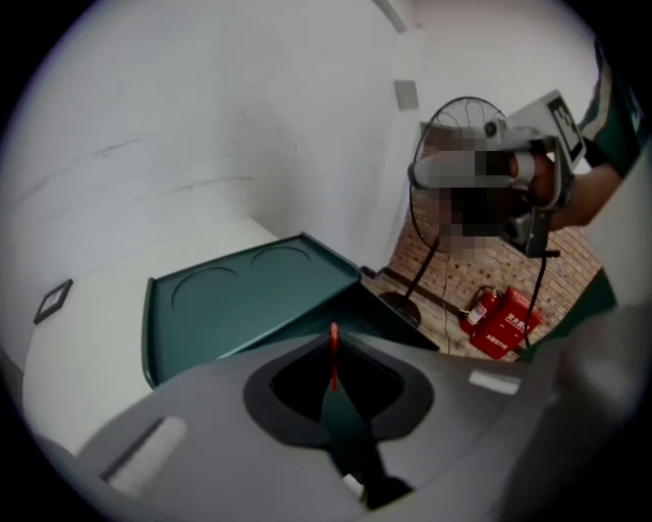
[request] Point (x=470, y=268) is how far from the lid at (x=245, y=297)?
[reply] 160.4 cm
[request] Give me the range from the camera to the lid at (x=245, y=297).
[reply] 15.4 cm
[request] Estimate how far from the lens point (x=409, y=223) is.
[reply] 128.9 cm
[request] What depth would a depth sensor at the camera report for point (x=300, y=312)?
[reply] 15.0 cm
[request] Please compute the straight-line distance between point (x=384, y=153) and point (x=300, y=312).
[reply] 116.2 cm
